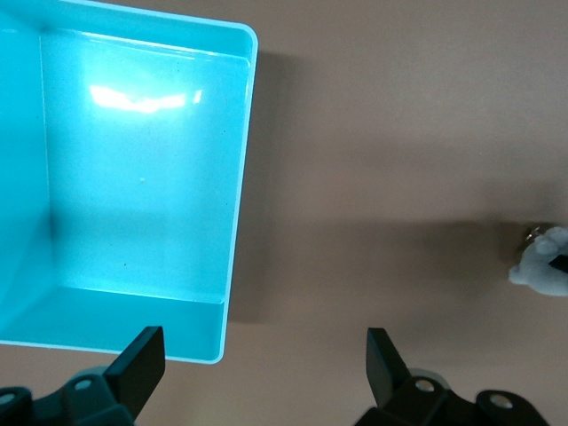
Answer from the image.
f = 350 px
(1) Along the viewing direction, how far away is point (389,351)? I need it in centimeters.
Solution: 12.8
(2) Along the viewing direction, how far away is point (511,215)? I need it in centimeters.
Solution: 43.1
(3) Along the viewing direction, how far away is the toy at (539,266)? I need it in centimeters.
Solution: 39.8
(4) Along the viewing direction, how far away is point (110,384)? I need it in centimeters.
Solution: 11.2
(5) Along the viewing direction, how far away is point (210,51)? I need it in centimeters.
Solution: 35.9
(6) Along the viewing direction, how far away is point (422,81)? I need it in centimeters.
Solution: 38.1
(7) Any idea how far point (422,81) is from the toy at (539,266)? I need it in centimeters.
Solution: 25.4
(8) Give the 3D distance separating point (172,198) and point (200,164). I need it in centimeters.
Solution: 5.3
